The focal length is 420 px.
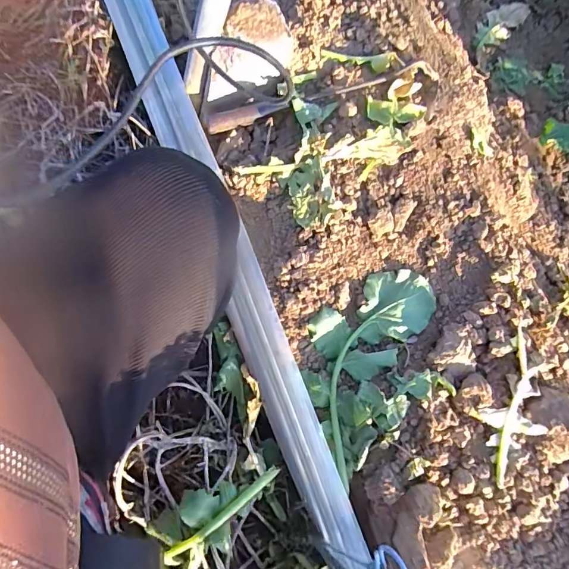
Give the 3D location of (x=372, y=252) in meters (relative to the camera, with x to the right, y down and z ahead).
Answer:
(0.108, -0.039, 0.521)

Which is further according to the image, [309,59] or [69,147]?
[69,147]

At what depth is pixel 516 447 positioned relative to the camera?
0.46 meters

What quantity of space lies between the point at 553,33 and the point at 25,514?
1.13 meters

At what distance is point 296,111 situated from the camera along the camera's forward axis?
0.53 metres

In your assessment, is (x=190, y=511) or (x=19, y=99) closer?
(x=190, y=511)

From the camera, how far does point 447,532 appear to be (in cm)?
44.4

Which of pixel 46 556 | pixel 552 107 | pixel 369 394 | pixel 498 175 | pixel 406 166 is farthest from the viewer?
pixel 552 107

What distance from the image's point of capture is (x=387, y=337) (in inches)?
19.92

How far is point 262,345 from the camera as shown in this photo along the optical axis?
1.601 feet

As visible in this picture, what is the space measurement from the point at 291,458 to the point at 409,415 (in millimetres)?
136

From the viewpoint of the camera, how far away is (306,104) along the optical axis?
1.722 ft

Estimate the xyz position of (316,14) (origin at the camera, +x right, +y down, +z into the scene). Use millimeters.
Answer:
(41, -351, 551)

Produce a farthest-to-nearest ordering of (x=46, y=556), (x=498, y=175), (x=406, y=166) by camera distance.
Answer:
(x=498, y=175), (x=406, y=166), (x=46, y=556)

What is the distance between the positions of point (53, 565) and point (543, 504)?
18.32 inches

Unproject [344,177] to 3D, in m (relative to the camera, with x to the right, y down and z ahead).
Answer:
(0.072, -0.129, 0.513)

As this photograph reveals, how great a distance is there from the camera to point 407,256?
1.723 feet

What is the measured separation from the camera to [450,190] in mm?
538

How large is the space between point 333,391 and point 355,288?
12.6 centimetres

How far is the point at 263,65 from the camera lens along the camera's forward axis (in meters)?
0.52

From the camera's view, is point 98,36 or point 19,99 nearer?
point 98,36

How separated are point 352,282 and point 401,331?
0.08 m

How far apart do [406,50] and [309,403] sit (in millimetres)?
469
